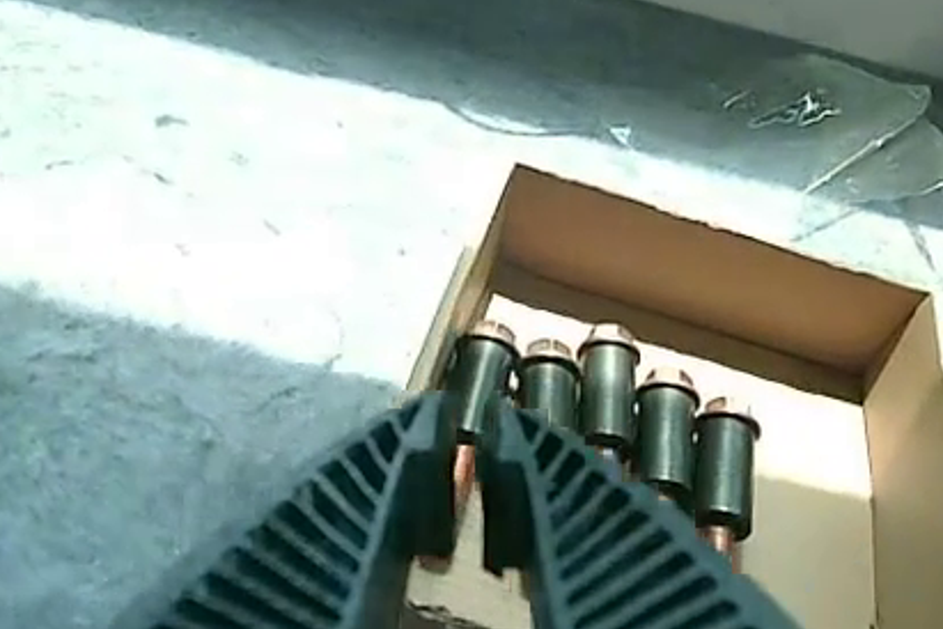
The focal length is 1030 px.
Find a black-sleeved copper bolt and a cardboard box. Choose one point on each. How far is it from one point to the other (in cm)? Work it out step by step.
Black-sleeved copper bolt: pixel (728, 432), depth ≈ 31.5 cm
Cardboard box: pixel (866, 540), depth ≈ 32.3 cm
Gap in the image plane ≈ 5.6 cm
Depth gap = 32.3 - 31.5 = 0.8 cm
Distance = sqrt(gap in the image plane^2 + depth gap^2) = sqrt(5.6^2 + 0.8^2) = 5.7 cm
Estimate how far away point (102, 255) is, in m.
0.333
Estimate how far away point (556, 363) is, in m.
0.320
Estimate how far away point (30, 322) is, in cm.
30.9
